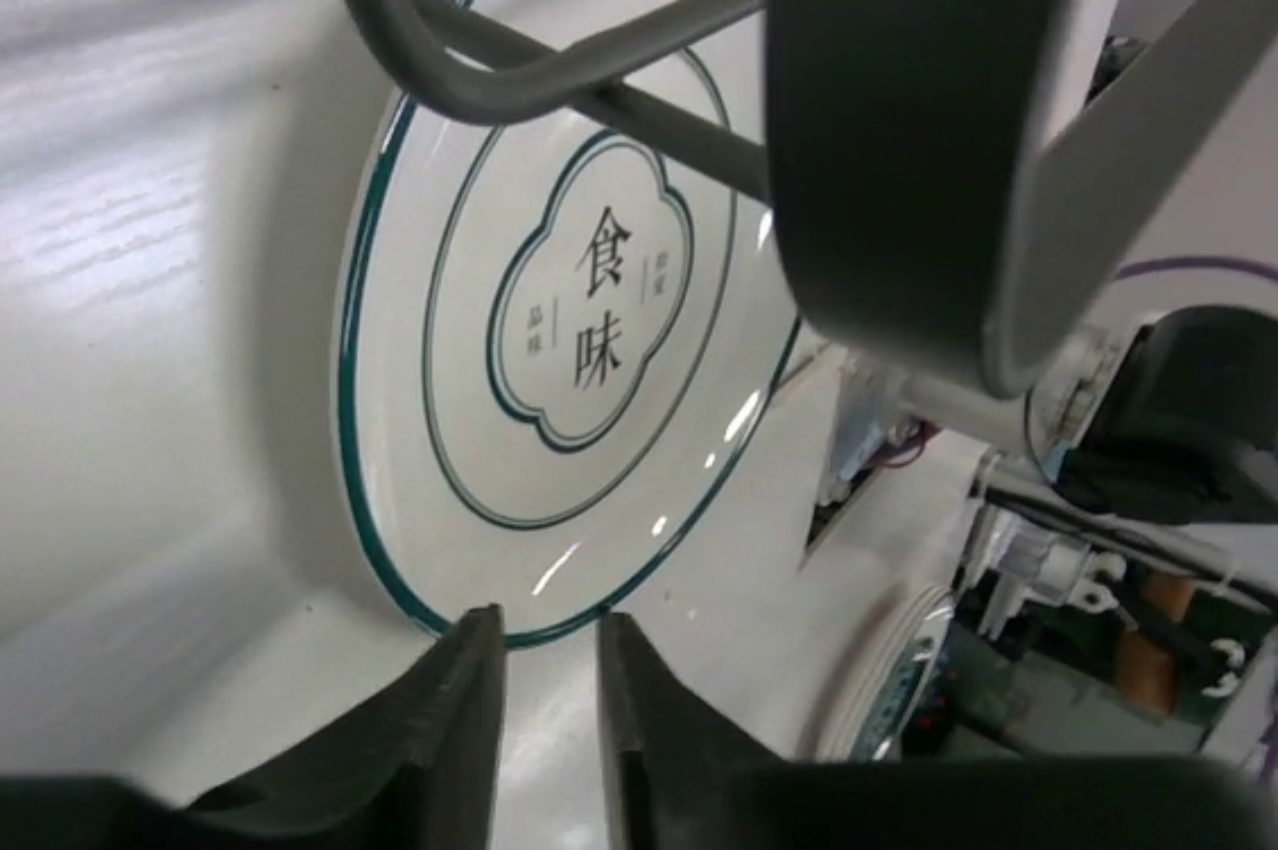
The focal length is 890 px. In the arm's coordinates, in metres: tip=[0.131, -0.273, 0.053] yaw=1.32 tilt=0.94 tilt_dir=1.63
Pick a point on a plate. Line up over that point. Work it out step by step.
Plate: at (568, 322)
Where the gripper would land: (347, 522)
Offset right in the image ≈ 0.070 m
Offset up in the image ≈ 0.018 m
Image right, in the arm's axes = (cos(yaw), sin(yaw)) = (cos(1.32), sin(1.32)) = (0.248, 0.969)
Image up, in the arm's axes = (-sin(yaw), cos(yaw)) = (-0.969, 0.248)
Move = offset right * image right + offset up * image up = 0.070 * (0.248, 0.969) + 0.018 * (-0.969, 0.248) = (0.000, 0.072) m
Target = tip + move = (0.131, -0.273) + (0.000, 0.072) = (0.131, -0.201) m
Distance to move = sqrt(0.000^2 + 0.072^2) = 0.072 m
Already lined up (within 0.02 m)? 0.072 >= 0.02, so no
